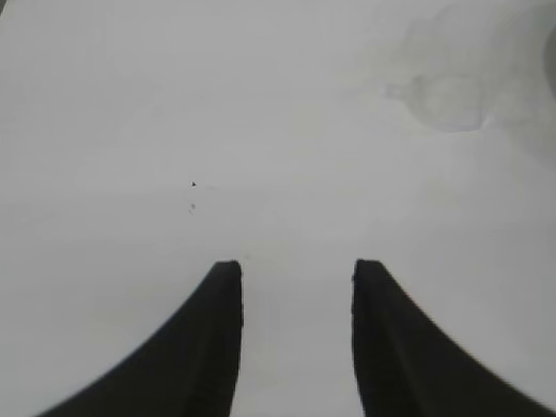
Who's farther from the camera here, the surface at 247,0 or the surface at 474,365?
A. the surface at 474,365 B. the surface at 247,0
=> B.
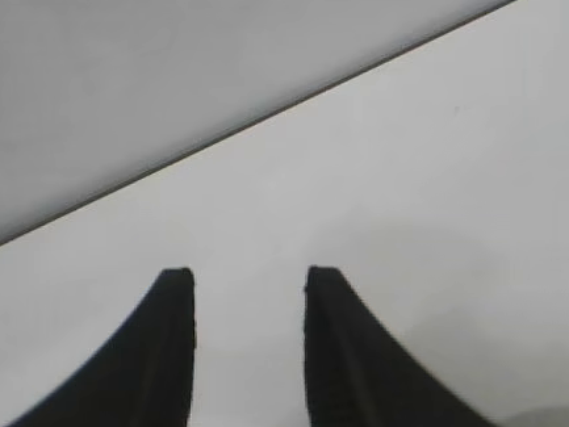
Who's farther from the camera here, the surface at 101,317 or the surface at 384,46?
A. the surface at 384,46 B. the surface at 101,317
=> A.
